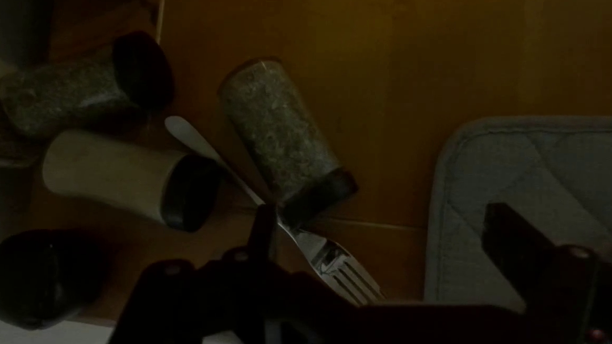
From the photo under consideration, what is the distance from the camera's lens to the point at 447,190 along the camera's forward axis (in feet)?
0.705

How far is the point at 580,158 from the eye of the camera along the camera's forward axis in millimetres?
205

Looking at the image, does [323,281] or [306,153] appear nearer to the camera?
[306,153]

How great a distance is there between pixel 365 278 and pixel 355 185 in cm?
5.7

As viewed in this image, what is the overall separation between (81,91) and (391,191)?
0.187 metres

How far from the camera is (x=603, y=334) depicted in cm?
17.9

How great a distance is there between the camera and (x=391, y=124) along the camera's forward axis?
229mm

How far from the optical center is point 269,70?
0.672ft

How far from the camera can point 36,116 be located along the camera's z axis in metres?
0.224

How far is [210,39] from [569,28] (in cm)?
21.4

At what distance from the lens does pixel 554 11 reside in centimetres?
21.7

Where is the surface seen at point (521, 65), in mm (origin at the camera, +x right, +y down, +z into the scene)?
(123, -61, 219)

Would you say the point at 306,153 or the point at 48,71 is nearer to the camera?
the point at 306,153

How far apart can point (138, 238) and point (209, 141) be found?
78 mm

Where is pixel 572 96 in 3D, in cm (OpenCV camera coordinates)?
(14.8, -4.2, 21.3)

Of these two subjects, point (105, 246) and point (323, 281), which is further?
point (105, 246)

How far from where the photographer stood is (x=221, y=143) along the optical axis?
24.6 centimetres
